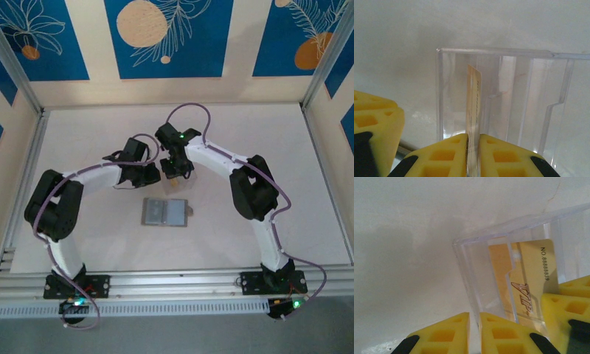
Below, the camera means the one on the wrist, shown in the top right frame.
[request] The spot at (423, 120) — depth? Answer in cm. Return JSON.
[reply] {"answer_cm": 15}
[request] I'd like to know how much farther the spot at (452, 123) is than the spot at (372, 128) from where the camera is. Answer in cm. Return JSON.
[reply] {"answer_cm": 7}
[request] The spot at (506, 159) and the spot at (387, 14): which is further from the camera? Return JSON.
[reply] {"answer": "spot at (387, 14)"}
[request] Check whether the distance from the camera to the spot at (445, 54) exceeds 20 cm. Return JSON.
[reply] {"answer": false}
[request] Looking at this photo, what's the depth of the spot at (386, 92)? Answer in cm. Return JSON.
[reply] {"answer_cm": 14}
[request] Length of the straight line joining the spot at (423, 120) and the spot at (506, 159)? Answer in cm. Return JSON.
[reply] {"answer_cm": 10}
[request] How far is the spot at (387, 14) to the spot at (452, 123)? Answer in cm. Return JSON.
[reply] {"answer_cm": 11}
